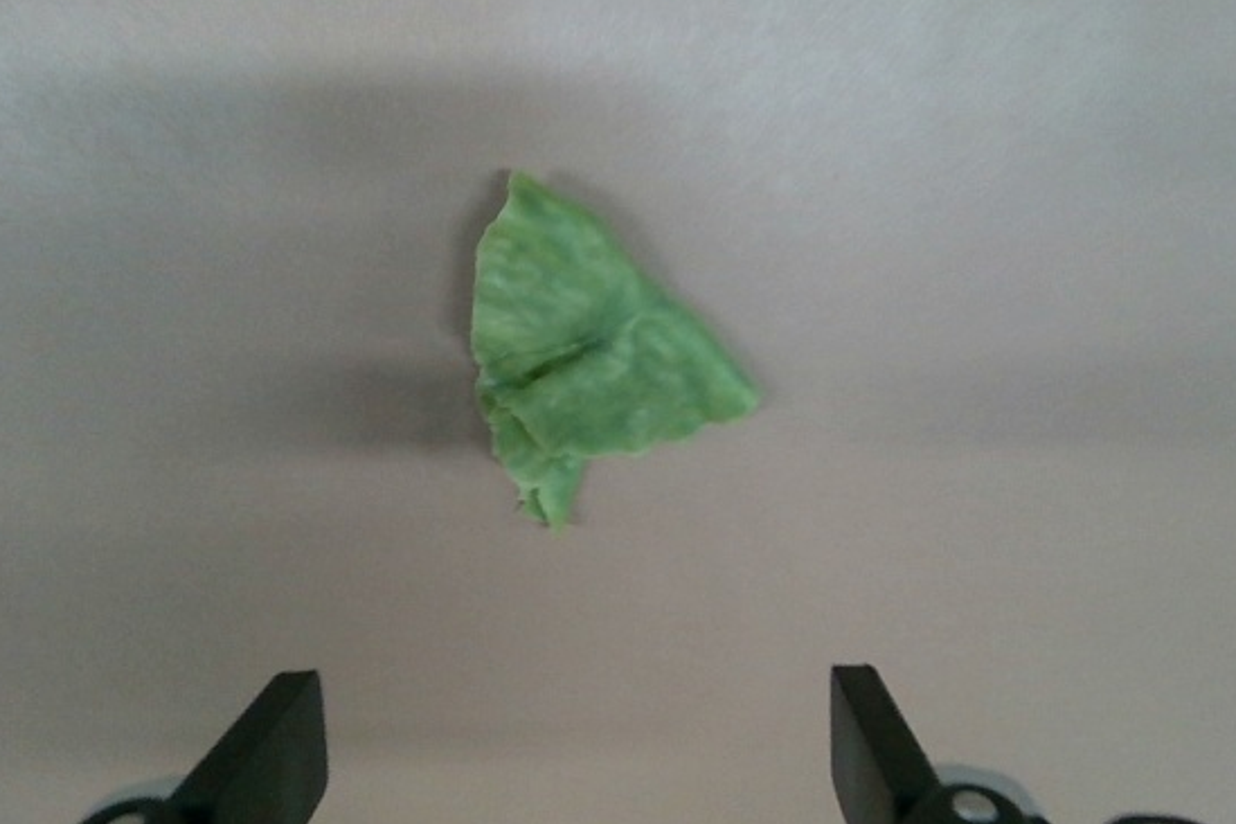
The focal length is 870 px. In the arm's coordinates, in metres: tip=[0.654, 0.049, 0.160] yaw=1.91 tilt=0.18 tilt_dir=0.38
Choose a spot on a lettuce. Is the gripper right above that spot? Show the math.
Lettuce: pixel (588, 350)
Going straight down, the gripper lands at: (599, 412)
Offset right in the picture ≈ -0.004 m
Offset up in the picture ≈ 0.023 m
Picture right, in the arm's axes = (cos(yaw), sin(yaw)) = (cos(1.91), sin(1.91)) = (-0.333, 0.943)
Picture up, in the arm's axes = (-sin(yaw), cos(yaw)) = (-0.943, -0.333)
Move = offset right · picture right + offset up · picture up = -0.004 · (-0.333, 0.943) + 0.023 · (-0.943, -0.333) = (-0.020, -0.011) m
Target = tip + move = (0.654, 0.049) + (-0.020, -0.011) = (0.634, 0.038) m
Distance to move = √((-0.020)² + (-0.011)²) = 0.023 m
Lined up (within 0.02 m)? 0.023 ≥ 0.02, so no
